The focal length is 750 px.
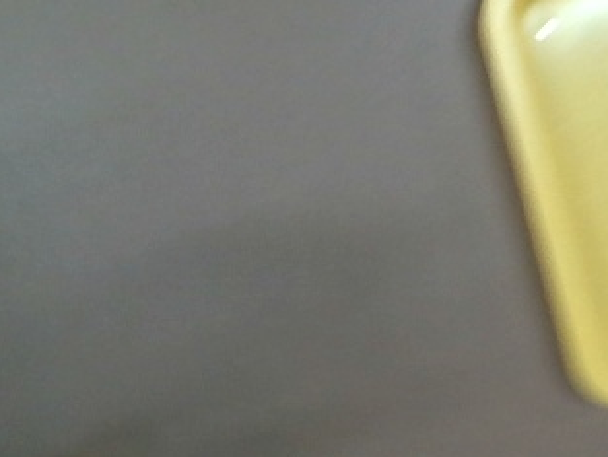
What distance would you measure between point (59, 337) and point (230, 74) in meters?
0.193

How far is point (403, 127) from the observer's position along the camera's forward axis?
43.6cm

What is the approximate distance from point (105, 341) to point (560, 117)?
0.305m

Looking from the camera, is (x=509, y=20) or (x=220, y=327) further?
(x=220, y=327)

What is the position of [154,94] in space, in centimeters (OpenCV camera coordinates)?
(-8.2, -7.5, 45.4)

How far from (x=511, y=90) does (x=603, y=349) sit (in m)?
0.166

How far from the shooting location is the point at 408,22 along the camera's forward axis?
42.6 centimetres

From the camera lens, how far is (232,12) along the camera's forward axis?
440 millimetres

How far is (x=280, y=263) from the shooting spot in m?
0.459

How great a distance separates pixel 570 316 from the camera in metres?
0.418

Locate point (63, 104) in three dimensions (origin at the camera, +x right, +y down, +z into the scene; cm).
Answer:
(-13.4, -6.9, 46.3)

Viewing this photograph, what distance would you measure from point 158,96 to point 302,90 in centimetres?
8.2

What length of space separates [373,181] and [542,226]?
0.101 meters

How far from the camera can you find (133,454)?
494 millimetres

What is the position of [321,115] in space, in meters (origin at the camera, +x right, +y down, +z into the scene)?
(0.011, -0.064, 0.441)

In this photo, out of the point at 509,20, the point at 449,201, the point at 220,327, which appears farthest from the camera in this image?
the point at 220,327

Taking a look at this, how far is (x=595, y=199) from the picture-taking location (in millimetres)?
427

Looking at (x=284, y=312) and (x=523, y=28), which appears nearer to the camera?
(x=523, y=28)

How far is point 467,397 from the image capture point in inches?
17.93

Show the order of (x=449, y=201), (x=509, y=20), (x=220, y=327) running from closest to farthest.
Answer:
(x=509, y=20) → (x=449, y=201) → (x=220, y=327)

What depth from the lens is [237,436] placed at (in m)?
0.482

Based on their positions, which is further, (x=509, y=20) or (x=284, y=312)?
(x=284, y=312)

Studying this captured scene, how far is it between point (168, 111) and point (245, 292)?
0.113 m
